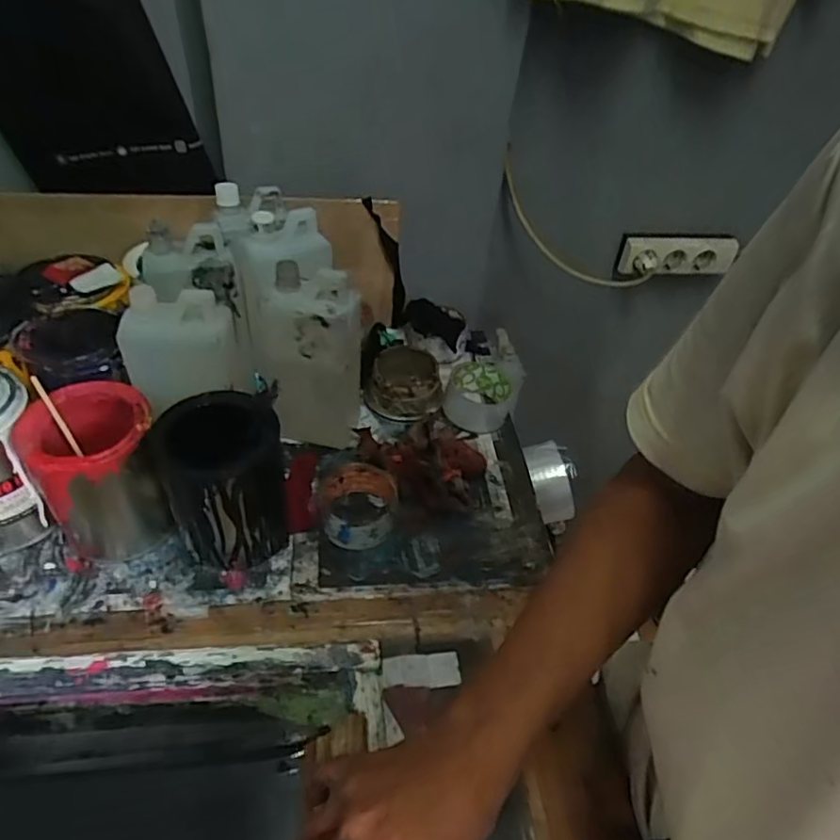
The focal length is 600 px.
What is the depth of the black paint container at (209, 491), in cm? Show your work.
Opposite edges: (217, 391), (217, 569)
True size ≈ 17.5 cm
Size in pixels = 569 - 391 = 178 px
Depth = focal length * true size / size in pixels = 600 * 17.5 / 178 = 59.0 cm
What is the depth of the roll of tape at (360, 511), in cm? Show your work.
Opposite edges: (355, 461), (355, 550)
True size ≈ 9.6 cm
Size in pixels = 550 - 461 = 89 px
Depth = focal length * true size / size in pixels = 600 * 9.6 / 89 = 64.7 cm
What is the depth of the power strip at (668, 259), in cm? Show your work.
Opposite edges: (616, 256), (736, 256)
True size ≈ 20.3 cm
Size in pixels = 736 - 616 = 120 px
Depth = focal length * true size / size in pixels = 600 * 20.3 / 120 = 101.5 cm
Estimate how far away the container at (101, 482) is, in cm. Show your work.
Opposite edges: (61, 388), (144, 552)
True size ≈ 17.9 cm
Size in pixels = sqrt((144 - 61)^2 + (552 - 388)^2) = 184 px
Depth = focal length * true size / size in pixels = 600 * 17.9 / 184 = 58.4 cm
